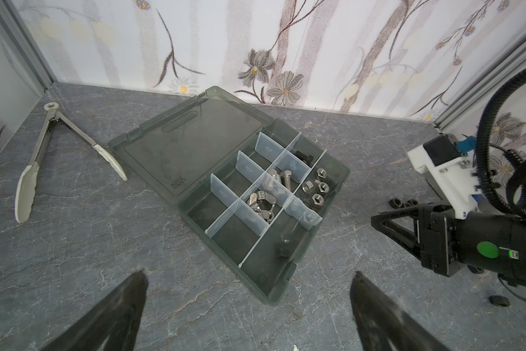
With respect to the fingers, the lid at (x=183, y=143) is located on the left.
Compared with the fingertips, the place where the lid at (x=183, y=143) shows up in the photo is higher.
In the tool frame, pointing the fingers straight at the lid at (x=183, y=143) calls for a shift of 5 in left and 3 in down.
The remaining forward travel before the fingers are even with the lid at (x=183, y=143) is 14 in.
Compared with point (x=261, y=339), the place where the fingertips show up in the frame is higher.
